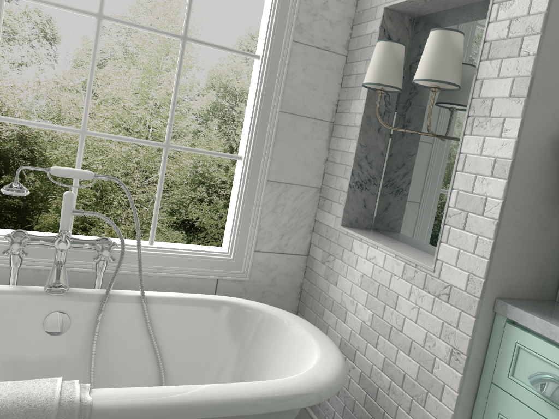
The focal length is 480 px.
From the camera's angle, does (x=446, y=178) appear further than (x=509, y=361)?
Yes

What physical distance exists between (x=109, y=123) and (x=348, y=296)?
5.64 metres

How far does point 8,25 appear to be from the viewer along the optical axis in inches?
249

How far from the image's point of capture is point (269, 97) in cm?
248

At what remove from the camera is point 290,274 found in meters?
2.69

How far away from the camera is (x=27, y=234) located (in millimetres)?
1996

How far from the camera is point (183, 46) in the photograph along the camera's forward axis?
2304 mm

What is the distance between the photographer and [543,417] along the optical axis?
143cm

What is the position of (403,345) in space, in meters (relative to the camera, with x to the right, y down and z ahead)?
(0.49, 0.62, 1.91)

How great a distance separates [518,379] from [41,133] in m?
6.68

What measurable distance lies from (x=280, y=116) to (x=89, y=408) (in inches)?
65.3

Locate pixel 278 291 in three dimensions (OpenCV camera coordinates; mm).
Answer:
(-5, 565, 2681)

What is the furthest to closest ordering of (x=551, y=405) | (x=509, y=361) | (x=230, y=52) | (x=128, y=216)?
(x=128, y=216) → (x=230, y=52) → (x=509, y=361) → (x=551, y=405)

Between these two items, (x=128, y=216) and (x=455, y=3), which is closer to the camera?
(x=455, y=3)

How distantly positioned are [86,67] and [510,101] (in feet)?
20.9

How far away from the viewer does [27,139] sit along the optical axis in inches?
261

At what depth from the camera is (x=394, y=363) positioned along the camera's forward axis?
1942mm

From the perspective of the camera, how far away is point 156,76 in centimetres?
714

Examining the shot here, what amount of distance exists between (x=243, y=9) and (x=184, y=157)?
2.47m

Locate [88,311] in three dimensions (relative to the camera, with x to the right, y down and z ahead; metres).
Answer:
(-0.80, 0.51, 2.02)

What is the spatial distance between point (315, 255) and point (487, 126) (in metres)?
1.25

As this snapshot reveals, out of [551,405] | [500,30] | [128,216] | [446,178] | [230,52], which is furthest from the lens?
[128,216]
